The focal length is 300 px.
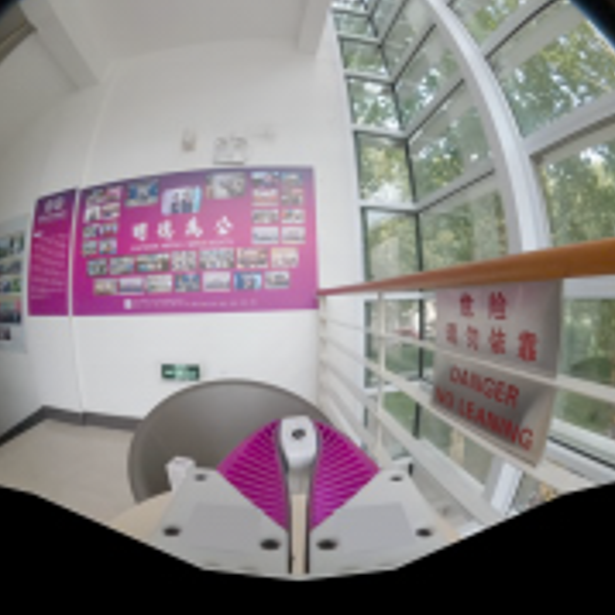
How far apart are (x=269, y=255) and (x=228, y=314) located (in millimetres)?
564

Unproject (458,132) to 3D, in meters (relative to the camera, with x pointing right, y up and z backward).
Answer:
(1.179, 1.351, -1.807)

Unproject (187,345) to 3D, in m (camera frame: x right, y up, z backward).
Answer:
(-0.968, -0.304, -2.282)

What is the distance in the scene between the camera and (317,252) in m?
2.39

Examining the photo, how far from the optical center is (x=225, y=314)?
2311mm

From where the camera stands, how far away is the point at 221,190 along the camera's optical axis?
224.7 cm

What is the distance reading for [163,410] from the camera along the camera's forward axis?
40.81 inches

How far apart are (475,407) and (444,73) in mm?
2597

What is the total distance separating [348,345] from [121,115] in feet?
10.25

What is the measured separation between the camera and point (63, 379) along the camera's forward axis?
6.846 ft

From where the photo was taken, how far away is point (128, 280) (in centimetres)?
217.6

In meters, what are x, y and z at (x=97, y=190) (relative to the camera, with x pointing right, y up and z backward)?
(-1.888, 1.064, -2.069)

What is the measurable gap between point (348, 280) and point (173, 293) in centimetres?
142.9

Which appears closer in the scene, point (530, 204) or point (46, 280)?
point (530, 204)

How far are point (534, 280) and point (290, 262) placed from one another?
2.07 meters

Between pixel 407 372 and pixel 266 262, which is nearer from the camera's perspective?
pixel 266 262

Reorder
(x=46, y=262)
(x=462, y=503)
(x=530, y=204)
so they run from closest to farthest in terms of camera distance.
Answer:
(x=462, y=503) < (x=530, y=204) < (x=46, y=262)

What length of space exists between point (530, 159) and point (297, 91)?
7.038 feet

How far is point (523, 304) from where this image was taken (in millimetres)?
414

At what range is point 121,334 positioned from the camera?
2.19m

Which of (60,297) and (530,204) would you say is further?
(60,297)

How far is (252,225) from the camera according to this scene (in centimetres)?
230.2

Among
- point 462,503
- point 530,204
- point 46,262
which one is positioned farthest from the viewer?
point 46,262
